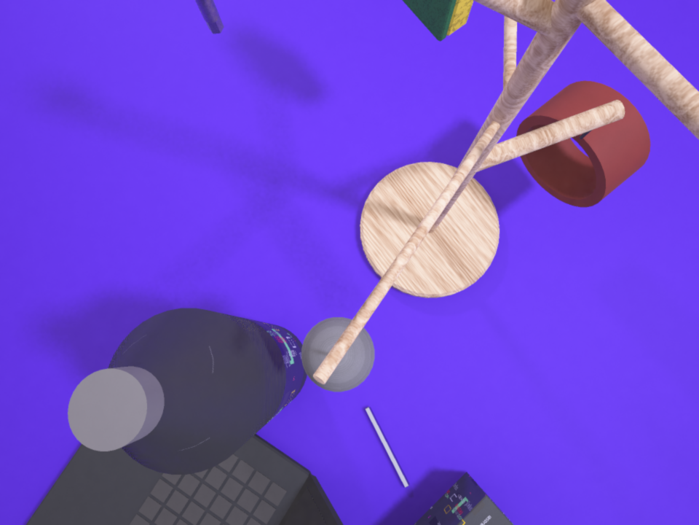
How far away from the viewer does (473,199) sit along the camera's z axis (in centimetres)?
49.4

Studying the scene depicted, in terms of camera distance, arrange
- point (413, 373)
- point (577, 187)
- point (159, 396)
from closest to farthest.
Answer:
point (159, 396) → point (577, 187) → point (413, 373)

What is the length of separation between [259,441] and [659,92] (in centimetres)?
42.8

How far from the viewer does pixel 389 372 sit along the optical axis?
0.478 metres

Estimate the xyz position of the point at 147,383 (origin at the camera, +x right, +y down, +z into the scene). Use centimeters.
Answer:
(-7.9, 4.7, 18.1)

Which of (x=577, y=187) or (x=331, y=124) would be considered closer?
(x=577, y=187)

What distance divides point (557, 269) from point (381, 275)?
0.620 feet

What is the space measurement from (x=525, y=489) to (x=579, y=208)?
0.973ft

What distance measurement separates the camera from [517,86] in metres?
0.212

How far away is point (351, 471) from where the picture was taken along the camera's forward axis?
0.462 metres

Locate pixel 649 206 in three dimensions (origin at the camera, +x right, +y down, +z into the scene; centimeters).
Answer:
(32.6, -6.1, 50.4)

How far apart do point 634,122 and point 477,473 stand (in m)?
0.345

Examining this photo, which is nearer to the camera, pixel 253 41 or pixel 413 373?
pixel 413 373

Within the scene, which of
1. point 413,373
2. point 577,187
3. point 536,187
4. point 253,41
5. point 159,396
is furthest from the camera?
point 253,41

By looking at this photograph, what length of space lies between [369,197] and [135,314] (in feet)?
0.914

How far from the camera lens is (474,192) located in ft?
1.625

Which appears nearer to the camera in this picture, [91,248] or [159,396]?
[159,396]

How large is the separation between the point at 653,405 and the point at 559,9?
44.9 centimetres

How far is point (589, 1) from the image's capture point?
0.157 metres

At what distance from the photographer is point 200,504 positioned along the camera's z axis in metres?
0.448

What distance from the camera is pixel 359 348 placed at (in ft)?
0.776

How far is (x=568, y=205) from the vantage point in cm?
50.6

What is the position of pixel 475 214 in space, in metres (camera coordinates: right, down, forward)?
(0.133, -0.051, 0.491)
